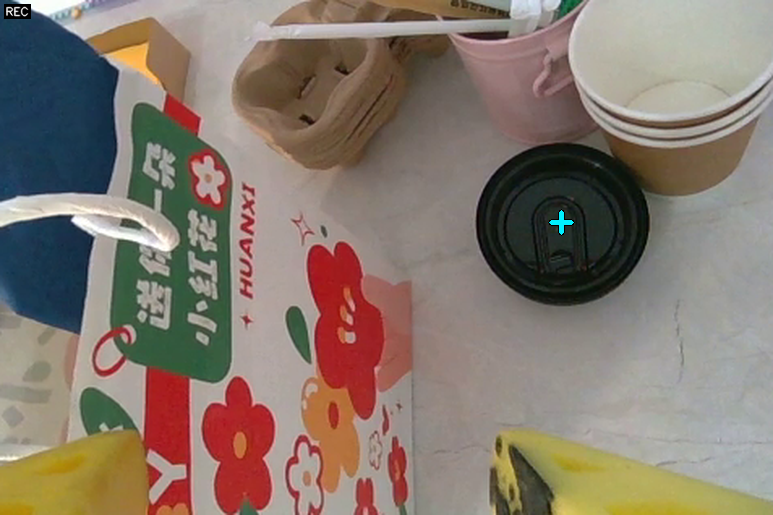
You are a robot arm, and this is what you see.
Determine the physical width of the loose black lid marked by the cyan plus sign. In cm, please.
9.0
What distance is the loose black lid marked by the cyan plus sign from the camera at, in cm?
36.7
